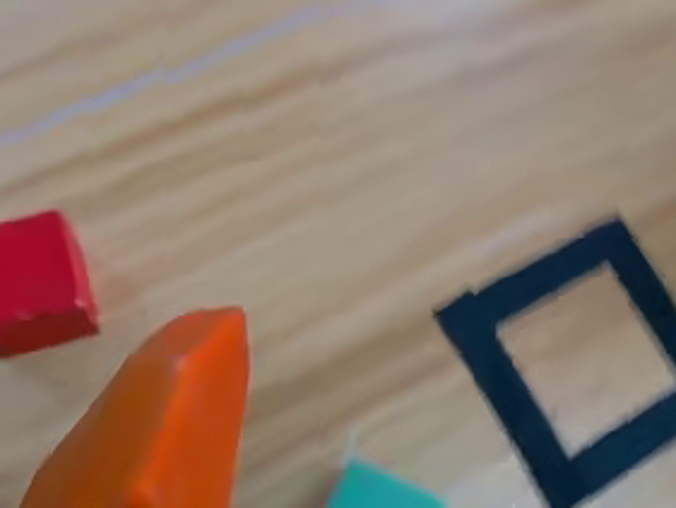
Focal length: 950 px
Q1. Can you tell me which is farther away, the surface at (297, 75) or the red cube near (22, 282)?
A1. surface at (297, 75)

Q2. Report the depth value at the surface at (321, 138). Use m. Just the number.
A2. 0.438

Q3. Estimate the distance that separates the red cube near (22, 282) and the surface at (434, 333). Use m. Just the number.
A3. 0.163

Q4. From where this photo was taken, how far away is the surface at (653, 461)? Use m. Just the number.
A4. 0.390

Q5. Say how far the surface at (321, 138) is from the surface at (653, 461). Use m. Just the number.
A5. 0.206

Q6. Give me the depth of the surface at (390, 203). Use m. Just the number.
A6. 0.428

